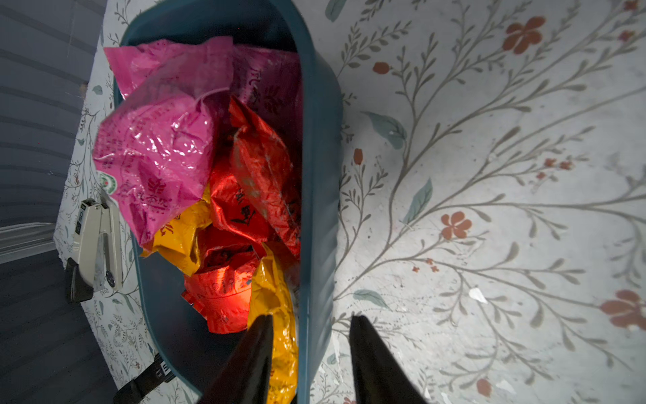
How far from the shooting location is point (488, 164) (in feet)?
0.391

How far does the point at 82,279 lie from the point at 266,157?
0.400 meters

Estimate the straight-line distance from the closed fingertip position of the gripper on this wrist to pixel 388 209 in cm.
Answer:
8.4

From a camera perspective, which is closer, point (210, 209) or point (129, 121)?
point (129, 121)

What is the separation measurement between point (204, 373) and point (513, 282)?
22.8 centimetres

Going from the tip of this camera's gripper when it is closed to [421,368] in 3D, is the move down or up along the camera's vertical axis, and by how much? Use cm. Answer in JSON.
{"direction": "down", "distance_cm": 5.7}

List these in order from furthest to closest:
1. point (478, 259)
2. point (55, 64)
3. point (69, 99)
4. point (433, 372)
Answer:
point (69, 99)
point (55, 64)
point (433, 372)
point (478, 259)

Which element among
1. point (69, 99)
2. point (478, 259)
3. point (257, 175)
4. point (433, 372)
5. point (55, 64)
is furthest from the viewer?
point (69, 99)

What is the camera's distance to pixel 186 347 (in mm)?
198

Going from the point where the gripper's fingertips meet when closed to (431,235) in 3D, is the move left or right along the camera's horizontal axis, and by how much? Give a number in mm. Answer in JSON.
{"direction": "right", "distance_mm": 71}

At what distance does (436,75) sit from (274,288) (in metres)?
0.140

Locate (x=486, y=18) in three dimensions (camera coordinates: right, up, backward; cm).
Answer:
(8.5, 8.2, -11.0)

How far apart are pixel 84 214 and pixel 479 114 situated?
1.455 ft

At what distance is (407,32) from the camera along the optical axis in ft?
0.417

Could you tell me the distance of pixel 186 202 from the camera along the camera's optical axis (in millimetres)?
129

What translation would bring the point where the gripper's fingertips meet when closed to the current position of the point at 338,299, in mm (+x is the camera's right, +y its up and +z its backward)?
(18, -22, -81)

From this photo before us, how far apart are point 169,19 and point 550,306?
0.816 ft

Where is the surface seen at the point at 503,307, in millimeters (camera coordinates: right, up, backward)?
(106, -57, -126)

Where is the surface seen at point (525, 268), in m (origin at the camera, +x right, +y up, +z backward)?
(0.111, -0.034, -0.118)

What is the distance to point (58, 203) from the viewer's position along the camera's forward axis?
0.504 m

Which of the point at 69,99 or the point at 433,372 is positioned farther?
the point at 69,99

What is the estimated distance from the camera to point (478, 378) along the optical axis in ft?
0.452

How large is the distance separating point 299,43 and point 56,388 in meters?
0.744

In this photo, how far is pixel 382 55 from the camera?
0.135 m

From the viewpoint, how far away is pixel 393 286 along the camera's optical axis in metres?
0.154

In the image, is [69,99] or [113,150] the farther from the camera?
[69,99]

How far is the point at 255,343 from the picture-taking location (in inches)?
2.98
